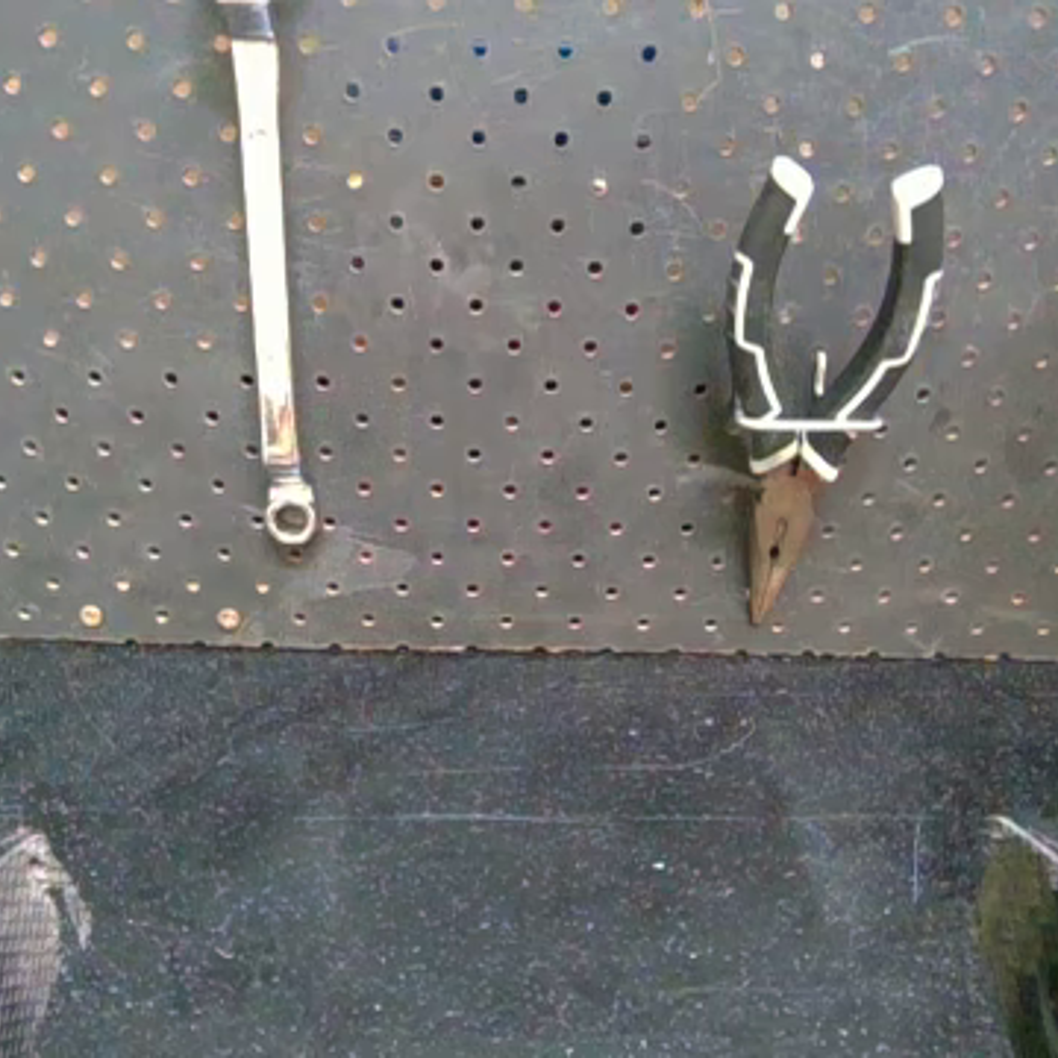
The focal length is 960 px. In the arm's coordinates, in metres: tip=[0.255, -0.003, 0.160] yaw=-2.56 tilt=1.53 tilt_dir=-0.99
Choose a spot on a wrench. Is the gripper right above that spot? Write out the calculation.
Wrench: at (283, 527)
Going straight down, the gripper lands: below the image
Offset right in the image ~ -0.089 m
Offset up in the image ~ 0.237 m
Image right, in the arm's axes = (cos(yaw), sin(yaw)) = (cos(-2.56), sin(-2.56)) = (-0.836, -0.549)
Image up, in the arm's axes = (-sin(yaw), cos(yaw)) = (0.549, -0.836)
Move = offset right * image right + offset up * image up = -0.089 * (-0.836, -0.549) + 0.237 * (0.549, -0.836) = (0.205, -0.149) m
New position = tip + move = (0.255, -0.003) + (0.205, -0.149) = (0.460, -0.152) m
Length of the move = sqrt(0.205**2 + (-0.149)**2) = 0.253 m
Lined up (within 0.02 m)? 0.253 >= 0.02, so no
